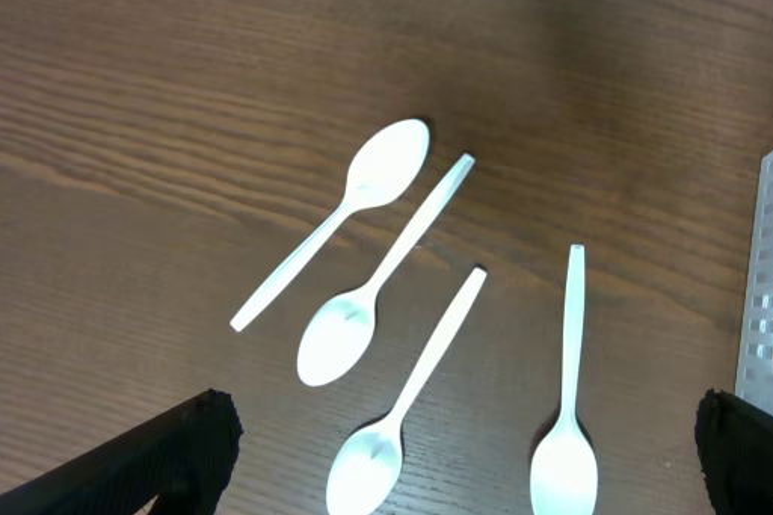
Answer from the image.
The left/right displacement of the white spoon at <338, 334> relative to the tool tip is 7.3 centimeters left.
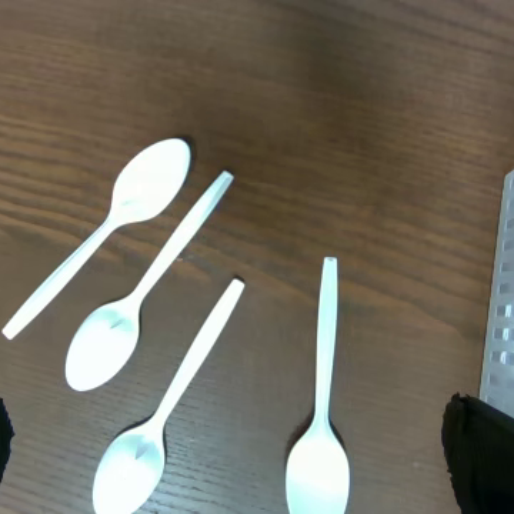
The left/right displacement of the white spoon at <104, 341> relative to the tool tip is 7.3 centimeters left.
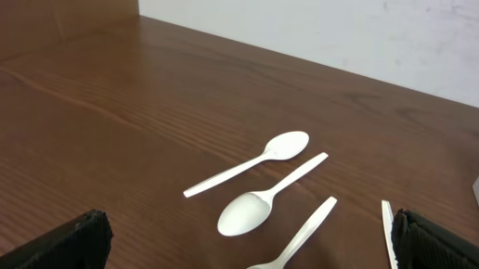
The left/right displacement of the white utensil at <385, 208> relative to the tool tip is 14.6 centimeters right.
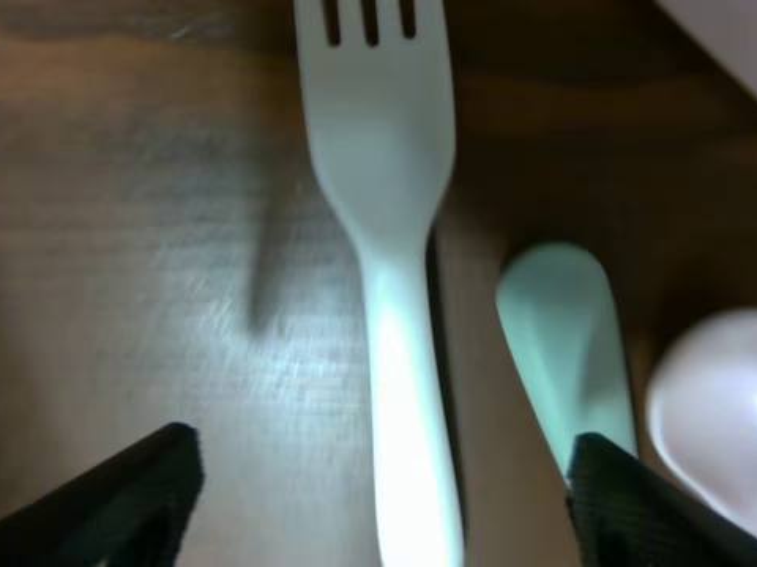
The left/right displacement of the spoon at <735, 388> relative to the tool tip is 7.9 centimeters right.
